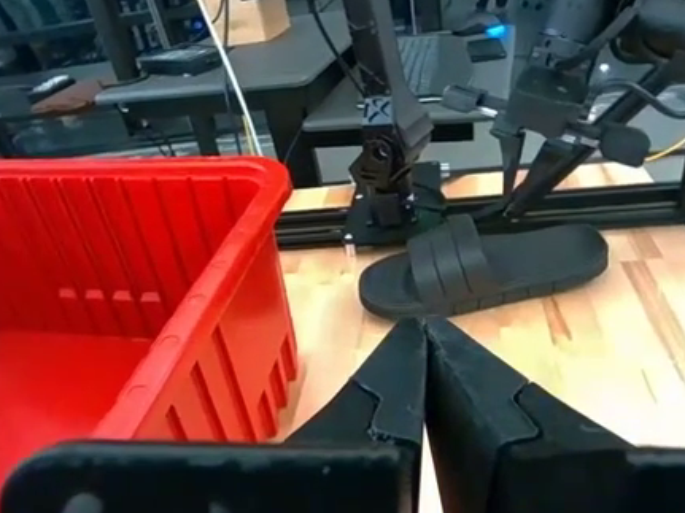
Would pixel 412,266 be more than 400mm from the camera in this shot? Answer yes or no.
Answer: yes
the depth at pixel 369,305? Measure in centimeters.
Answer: 53.4cm
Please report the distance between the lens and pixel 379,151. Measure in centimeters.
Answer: 58.8cm
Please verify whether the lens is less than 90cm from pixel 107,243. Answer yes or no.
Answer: yes
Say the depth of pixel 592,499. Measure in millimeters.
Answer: 37mm
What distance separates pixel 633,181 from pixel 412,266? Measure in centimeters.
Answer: 37.9cm
